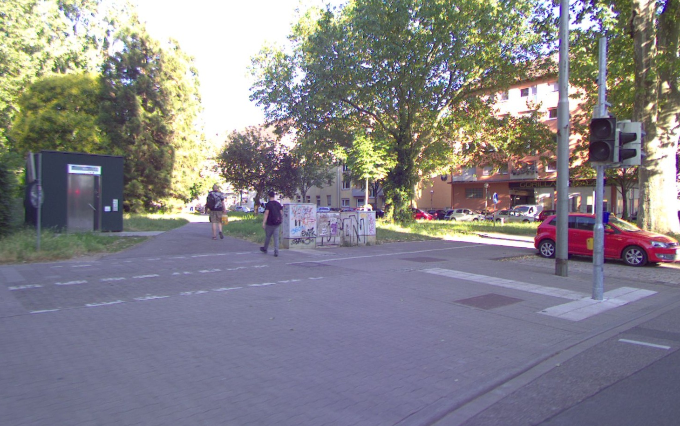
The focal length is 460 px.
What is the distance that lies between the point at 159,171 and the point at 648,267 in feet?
98.3

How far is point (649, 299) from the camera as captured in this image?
8527mm

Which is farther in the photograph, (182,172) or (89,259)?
(182,172)

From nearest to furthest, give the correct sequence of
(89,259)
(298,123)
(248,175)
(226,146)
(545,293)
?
(545,293), (89,259), (298,123), (226,146), (248,175)

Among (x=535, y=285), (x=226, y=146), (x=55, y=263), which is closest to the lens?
(x=535, y=285)

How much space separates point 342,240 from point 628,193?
36314 mm

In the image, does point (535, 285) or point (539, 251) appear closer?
point (535, 285)

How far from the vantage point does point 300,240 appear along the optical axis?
1507cm

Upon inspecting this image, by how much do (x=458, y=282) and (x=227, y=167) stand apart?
42019 mm

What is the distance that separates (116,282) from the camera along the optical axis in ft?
26.5

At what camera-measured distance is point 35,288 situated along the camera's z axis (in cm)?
739

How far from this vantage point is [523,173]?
2122 inches

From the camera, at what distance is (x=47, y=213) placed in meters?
15.6

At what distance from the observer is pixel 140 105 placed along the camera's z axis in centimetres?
3255

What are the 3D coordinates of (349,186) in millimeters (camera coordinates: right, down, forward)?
(1405, -4084, 74329)

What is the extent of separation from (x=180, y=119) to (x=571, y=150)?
102 feet

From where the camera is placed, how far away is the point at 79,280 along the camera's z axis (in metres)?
8.18

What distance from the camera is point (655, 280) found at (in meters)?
10.6

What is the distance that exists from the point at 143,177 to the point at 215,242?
21.7 m

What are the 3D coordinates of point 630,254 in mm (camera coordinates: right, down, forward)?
(8327, 1126, 13823)

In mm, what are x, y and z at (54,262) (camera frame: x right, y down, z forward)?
(-6521, 1085, 10194)

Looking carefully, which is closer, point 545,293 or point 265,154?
point 545,293

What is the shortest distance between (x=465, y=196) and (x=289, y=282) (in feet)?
179
